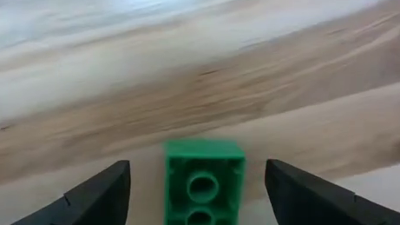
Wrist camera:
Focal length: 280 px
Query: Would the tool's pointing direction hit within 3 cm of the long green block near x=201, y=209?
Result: Yes.
